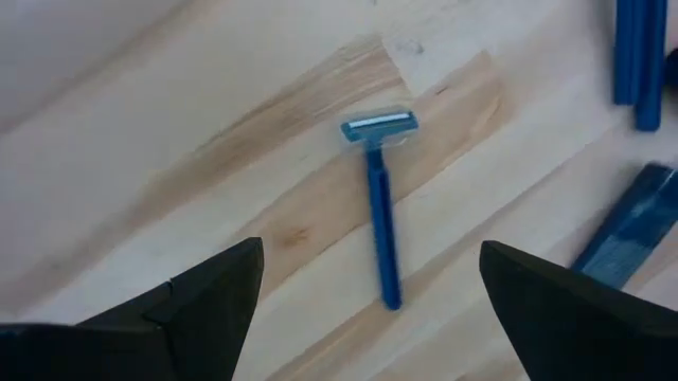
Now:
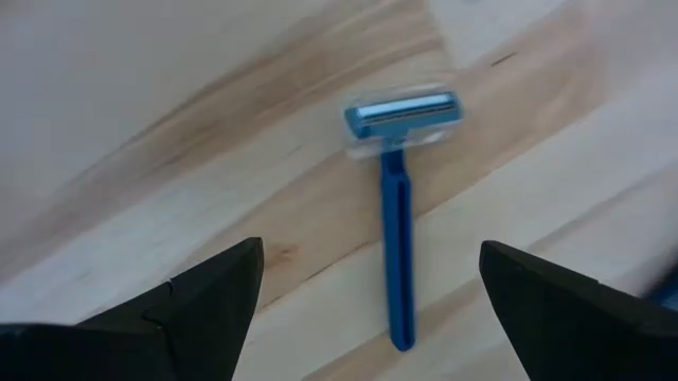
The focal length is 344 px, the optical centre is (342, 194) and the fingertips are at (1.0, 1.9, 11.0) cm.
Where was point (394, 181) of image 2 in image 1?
[376, 175]
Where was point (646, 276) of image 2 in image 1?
[574, 244]
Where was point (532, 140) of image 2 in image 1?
[470, 143]
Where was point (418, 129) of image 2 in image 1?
[391, 136]
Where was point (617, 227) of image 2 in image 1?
[544, 205]
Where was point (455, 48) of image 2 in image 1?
[410, 84]
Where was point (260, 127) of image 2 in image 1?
[282, 140]
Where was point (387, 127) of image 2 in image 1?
[369, 133]
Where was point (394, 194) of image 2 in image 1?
[377, 184]
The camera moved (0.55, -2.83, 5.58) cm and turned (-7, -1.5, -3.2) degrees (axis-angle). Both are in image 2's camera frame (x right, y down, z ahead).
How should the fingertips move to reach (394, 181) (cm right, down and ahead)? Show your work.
Same point in image 1: (376, 175)
Lens distortion: small
With the camera's turn undone = (376, 175) rotated by (7, 1.5, 3.2) degrees = (388, 134)
Shift in y = 134 - 181 = -47 px
Pixels from centre = 134 - 194 = -60 px
Depth = (focal length · move down - pixels from centre · move ahead) / shift = (344 · (-2.83) - (-60) · 5.58) / (-47) = (-973.52 - (-334.8)) / (-47) = -638.72 / (-47) = 13.6 cm
Right of the camera = (x - centre x) · depth / focal length = (394 - 342) · 13.6 / 344 = 2.1 cm
Down from the camera = (y - centre y) · depth / focal length = (181 - 194) · 13.6 / 344 = -0.5 cm
From the fingertips = (right, down, depth) - fingertips = (2.1, -0.5, 13.6) - (1.0, 1.9, 11.0) = (1.1, -2.4, 2.6) cm
Is that point where the fingertips would close? no
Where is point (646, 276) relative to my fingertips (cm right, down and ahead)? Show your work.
Same point in image 1: (574, 244)
Lens distortion: small
With the camera's turn undone = (574, 244) rotated by (7, 1.5, 3.2) degrees = (582, 215)
Shift in x = 582 - 646 = -64 px
Pixels from centre = 582 - 342 = 240 px
Depth = (focal length · move right - pixels from centre · move ahead) / shift = (344 · 0.55 - 240 · 5.58) / (-64) = (189.2 - 1339.2) / (-64) = -1150 / (-64) = 18.0 cm
Right of the camera ≈ 16.2 cm
Down from the camera ≈ 4.4 cm
From the fingertips = (right, down, depth) - fingertips = (16.2, 4.4, 18.0) - (1.0, 1.9, 11.0) = (15.2, 2.5, 7.0) cm
Is that point where the fingertips would close? no
